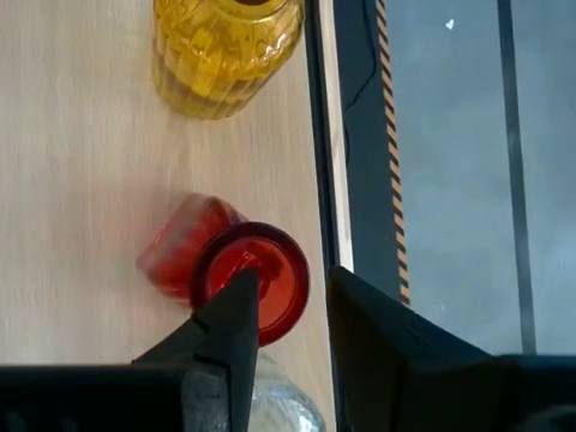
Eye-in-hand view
Prompt: As viewed from the wrist camera, by how much is the yellow vase above or below the gripper's line? Round it. Say it as you would aloud.
Response: Seven centimetres up

Prompt: Need to know: does aligning with the yellow vase require a leftward move of the jaws? (yes/no)
Response: Yes

